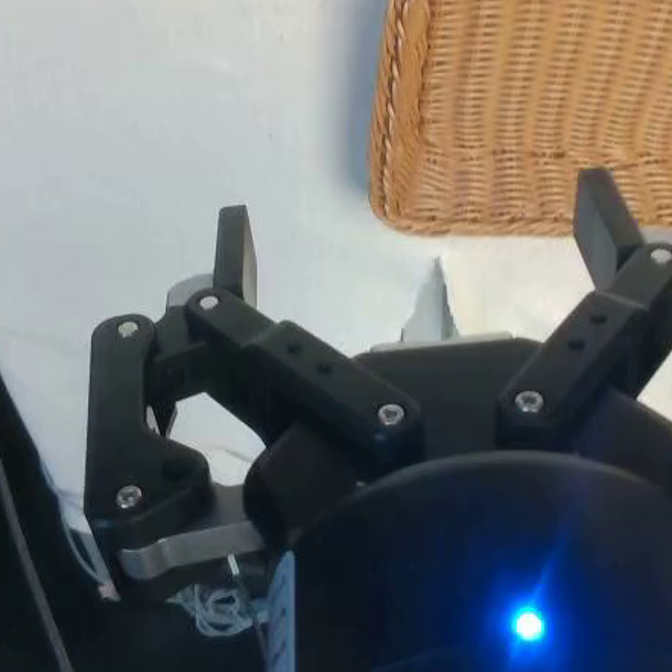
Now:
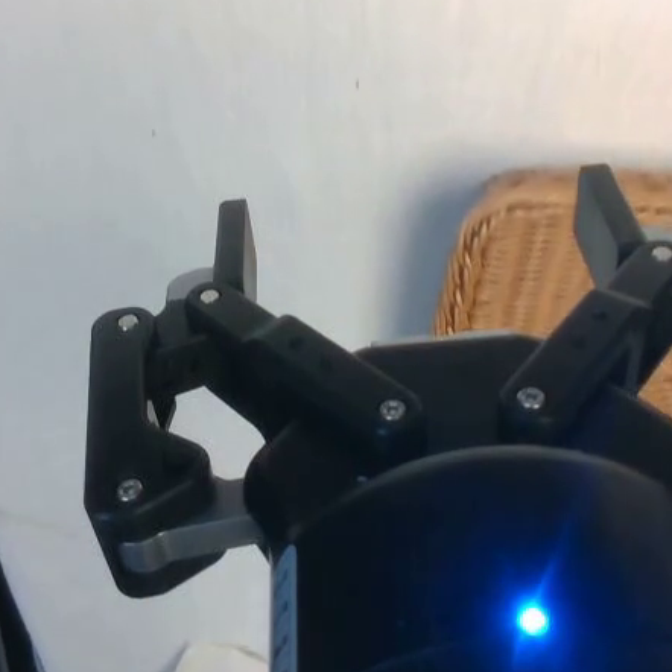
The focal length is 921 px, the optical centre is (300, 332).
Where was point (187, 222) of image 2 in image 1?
[134, 7]
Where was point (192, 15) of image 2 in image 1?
out of view
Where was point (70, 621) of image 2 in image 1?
[70, 427]
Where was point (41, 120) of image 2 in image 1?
out of view
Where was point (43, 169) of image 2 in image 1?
out of view
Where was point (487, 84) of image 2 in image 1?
out of view
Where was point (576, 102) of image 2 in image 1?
out of view
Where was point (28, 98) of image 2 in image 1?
out of view
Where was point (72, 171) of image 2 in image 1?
out of view
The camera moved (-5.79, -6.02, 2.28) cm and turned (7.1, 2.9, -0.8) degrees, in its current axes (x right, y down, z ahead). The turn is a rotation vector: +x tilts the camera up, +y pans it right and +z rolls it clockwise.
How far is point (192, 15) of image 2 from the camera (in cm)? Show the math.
Match in image 1: out of view, so can't triangulate
Estimated depth ≈ 46.8 cm
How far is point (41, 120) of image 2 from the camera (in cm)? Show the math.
Match in image 1: out of view, so can't triangulate
Estimated depth ≈ 50.3 cm
